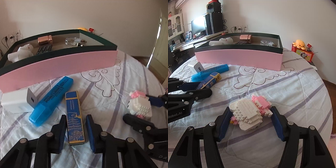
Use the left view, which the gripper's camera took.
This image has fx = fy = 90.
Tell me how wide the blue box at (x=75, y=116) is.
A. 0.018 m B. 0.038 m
A.
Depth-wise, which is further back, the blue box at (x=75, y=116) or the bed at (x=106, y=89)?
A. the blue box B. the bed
B.
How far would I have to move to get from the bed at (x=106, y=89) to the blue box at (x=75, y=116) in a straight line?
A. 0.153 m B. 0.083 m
B.
